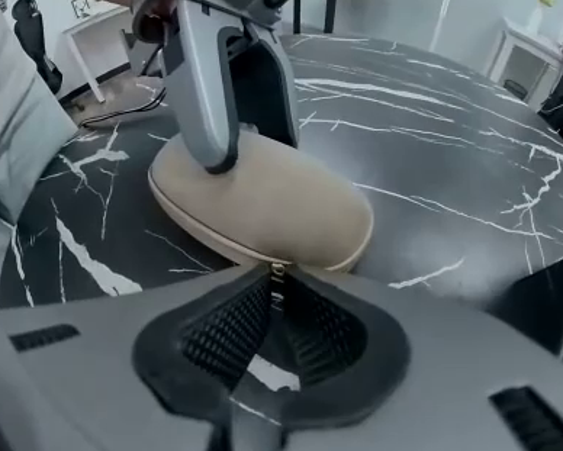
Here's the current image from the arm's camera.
I'd like the distance from the camera to the point at 264,83. Answer in cm.
Somewhere near 14.6 centimetres.

Let me know the depth of the case at 253,203. Answer in cm.
Close to 11.4 centimetres.

Tell me the distance between the case at 253,203 and the point at 466,237. Answer in cm.
Roughly 17.2 centimetres.

